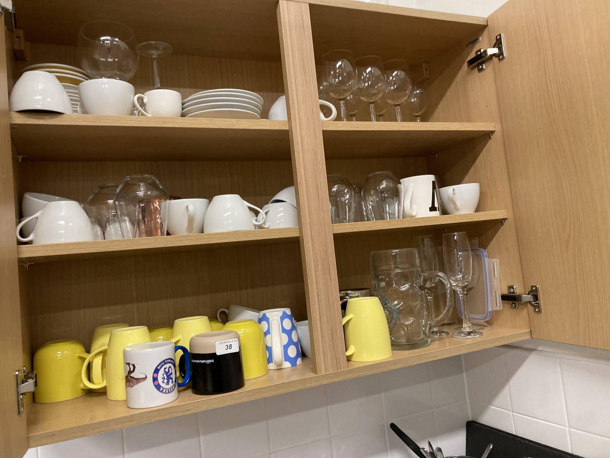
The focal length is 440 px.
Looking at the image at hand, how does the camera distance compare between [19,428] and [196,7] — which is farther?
[196,7]

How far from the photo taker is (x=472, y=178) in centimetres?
133

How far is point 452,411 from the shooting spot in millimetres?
1500

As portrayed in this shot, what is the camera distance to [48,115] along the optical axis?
84 centimetres

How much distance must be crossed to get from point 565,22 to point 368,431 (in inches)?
48.0

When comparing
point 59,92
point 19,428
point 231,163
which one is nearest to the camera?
point 19,428

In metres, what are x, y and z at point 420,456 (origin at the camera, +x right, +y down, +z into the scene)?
(0.34, 0.67, 1.30)

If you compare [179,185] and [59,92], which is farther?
[179,185]

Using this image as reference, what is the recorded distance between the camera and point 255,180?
4.20ft

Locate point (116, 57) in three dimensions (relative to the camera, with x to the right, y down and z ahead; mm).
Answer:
(-416, -378, 977)

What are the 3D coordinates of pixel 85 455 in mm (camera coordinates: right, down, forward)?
(-536, 552, 1082)

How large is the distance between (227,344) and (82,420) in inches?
11.1

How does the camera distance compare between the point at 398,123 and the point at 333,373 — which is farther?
the point at 398,123

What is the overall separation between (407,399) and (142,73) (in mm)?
1263

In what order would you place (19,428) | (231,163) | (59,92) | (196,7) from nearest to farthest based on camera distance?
1. (19,428)
2. (59,92)
3. (196,7)
4. (231,163)

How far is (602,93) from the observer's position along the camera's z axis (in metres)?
0.94

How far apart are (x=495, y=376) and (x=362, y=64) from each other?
1055 mm

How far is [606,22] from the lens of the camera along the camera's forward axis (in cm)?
93

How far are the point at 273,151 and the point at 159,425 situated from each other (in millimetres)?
771

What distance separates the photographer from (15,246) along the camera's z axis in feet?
2.48

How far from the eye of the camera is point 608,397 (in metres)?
1.10

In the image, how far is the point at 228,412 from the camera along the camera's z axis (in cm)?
121

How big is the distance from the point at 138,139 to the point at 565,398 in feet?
4.20
